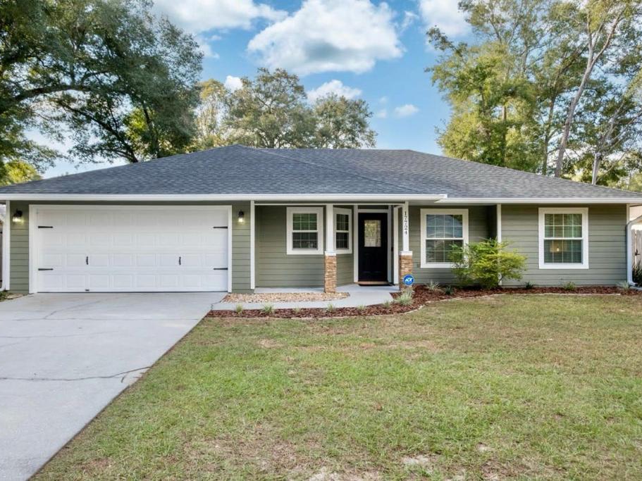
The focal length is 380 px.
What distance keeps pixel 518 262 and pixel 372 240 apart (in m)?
3.69

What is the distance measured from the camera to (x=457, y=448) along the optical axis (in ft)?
8.09

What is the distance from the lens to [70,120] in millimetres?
17093

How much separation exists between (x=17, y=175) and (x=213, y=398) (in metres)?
26.9

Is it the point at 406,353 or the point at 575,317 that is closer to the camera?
the point at 406,353

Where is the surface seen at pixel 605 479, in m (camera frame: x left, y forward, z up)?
(-1.59, 2.17, -1.33)

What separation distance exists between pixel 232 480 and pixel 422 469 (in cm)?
110

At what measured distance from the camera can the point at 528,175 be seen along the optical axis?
11546mm

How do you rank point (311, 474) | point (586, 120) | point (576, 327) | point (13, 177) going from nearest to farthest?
point (311, 474), point (576, 327), point (586, 120), point (13, 177)

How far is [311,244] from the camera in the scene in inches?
396

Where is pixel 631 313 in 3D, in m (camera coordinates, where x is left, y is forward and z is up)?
(-5.57, 6.99, -1.30)

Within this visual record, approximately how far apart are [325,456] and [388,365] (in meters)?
1.81

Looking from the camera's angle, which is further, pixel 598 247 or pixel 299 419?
pixel 598 247

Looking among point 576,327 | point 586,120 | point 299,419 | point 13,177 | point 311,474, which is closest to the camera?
point 311,474

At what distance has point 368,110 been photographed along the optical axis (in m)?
27.8

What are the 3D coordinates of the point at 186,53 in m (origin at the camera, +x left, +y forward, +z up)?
(6.35, 17.74, 8.80)

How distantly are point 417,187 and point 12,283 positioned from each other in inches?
390

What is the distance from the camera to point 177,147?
1836cm

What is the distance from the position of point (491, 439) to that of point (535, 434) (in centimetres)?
34

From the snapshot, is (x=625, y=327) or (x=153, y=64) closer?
(x=625, y=327)

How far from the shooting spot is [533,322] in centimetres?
622

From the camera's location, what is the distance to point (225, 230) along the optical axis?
910 centimetres

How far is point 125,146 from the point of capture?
18460 mm
